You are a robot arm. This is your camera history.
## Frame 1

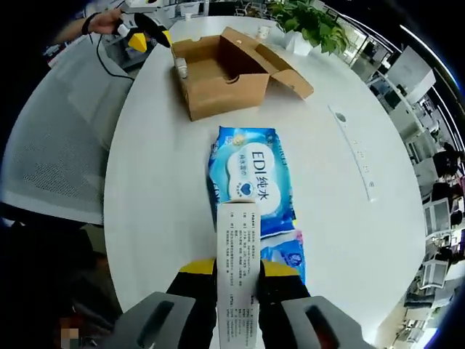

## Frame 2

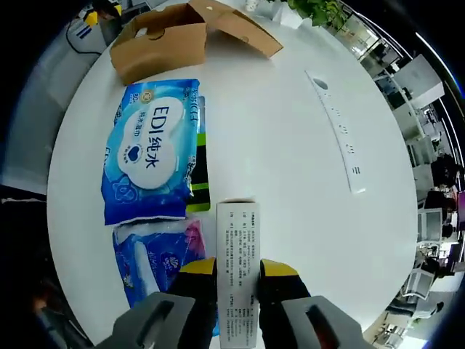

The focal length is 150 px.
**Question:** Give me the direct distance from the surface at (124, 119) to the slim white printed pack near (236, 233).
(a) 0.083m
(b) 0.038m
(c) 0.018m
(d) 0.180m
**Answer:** (d) 0.180m

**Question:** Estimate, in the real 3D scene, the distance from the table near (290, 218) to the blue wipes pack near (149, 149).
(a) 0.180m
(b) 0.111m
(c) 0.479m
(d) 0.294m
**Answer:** (a) 0.180m

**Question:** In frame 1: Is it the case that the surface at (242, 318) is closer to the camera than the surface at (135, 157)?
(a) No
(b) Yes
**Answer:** (b) Yes

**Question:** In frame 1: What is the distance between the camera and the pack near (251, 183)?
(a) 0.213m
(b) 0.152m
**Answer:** (a) 0.213m

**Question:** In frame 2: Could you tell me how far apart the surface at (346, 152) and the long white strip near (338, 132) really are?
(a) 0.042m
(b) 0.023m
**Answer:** (a) 0.042m

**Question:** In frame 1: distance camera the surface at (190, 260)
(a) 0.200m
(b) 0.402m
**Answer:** (a) 0.200m

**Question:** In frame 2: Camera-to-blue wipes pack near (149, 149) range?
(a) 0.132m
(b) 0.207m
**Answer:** (a) 0.132m

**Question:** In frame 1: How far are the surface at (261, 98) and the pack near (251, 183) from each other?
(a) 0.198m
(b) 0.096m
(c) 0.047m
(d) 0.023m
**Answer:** (a) 0.198m

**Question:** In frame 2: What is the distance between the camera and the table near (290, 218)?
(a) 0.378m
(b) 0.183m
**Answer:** (b) 0.183m

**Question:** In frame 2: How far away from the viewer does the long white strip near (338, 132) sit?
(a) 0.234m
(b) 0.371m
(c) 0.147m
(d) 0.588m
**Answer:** (a) 0.234m

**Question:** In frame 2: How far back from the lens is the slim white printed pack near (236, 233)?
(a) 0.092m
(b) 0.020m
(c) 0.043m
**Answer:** (a) 0.092m

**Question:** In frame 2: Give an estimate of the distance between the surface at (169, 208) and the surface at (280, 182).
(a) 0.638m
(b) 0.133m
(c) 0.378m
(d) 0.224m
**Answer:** (b) 0.133m

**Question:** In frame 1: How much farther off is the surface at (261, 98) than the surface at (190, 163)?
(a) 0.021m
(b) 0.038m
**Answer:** (b) 0.038m

